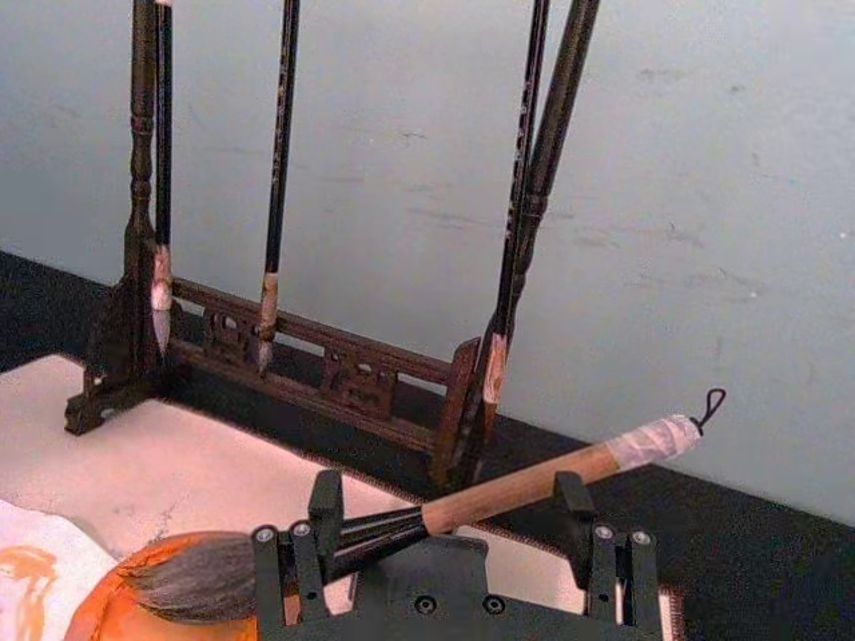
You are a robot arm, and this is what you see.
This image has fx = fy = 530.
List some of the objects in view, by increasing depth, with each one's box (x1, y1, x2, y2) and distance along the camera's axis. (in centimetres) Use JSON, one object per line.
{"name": "wooden handle calligraphy brush", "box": [127, 390, 725, 622], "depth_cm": 23.9}
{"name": "wooden handle calligraphy brush", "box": [482, 0, 549, 431], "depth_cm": 27.2}
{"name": "wooden handle calligraphy brush", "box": [258, 0, 299, 374], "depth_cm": 31.3}
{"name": "dark wooden brush stand", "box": [65, 0, 597, 489], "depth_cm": 32.1}
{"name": "white felt mat", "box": [0, 357, 584, 612], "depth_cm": 33.7}
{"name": "wooden handle calligraphy brush", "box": [151, 0, 172, 355], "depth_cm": 33.9}

